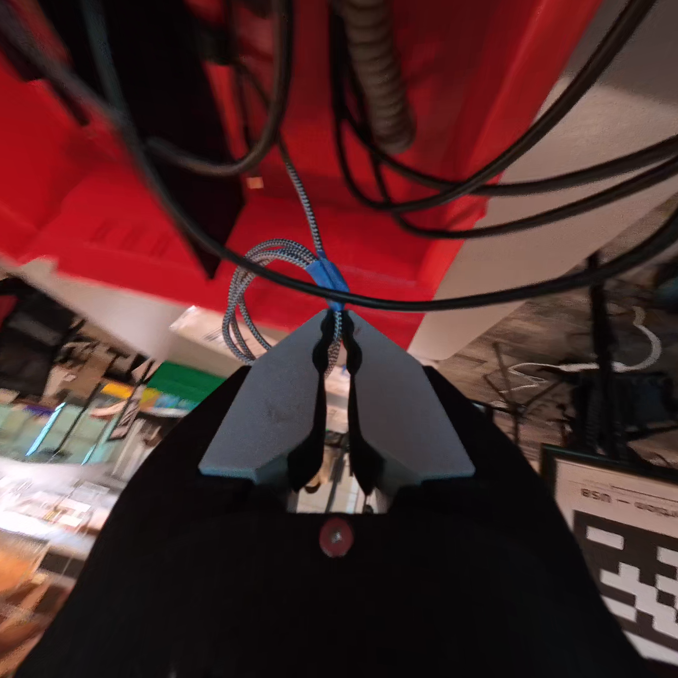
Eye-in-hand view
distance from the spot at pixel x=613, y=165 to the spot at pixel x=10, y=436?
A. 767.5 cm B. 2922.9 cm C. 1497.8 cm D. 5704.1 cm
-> A
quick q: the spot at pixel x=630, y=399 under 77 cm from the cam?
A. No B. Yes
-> A
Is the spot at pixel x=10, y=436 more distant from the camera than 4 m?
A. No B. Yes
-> B
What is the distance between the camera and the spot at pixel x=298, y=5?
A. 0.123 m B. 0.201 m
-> A
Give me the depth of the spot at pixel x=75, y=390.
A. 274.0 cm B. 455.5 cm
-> B
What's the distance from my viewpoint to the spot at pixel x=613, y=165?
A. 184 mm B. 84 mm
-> B
